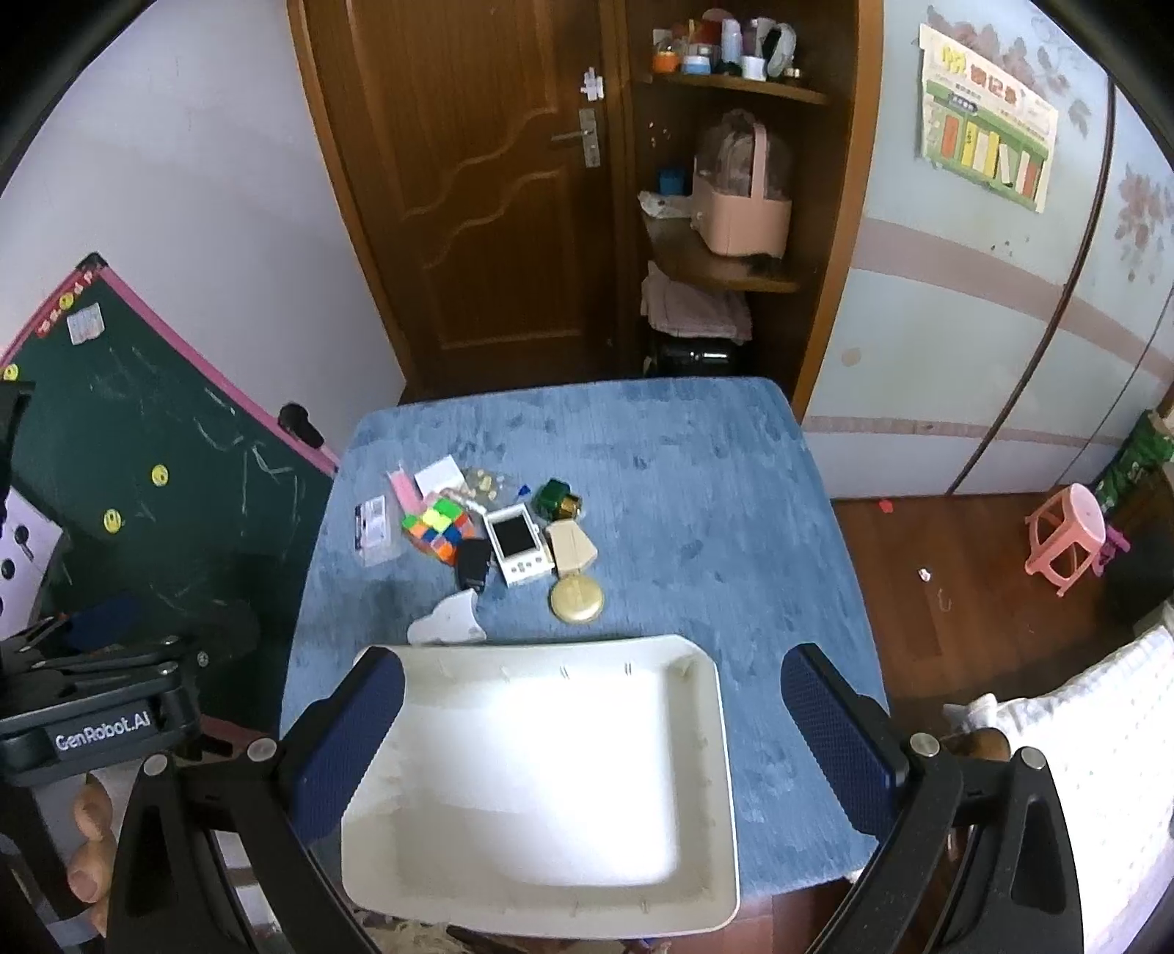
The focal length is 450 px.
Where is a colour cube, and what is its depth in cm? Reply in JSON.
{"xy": [442, 525], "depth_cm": 45.9}
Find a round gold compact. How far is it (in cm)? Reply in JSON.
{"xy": [577, 597], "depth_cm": 44.1}
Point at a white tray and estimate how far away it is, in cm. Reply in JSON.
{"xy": [540, 789], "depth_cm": 35.3}
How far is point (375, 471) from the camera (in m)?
0.578
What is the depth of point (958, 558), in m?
1.128
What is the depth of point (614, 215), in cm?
110.5
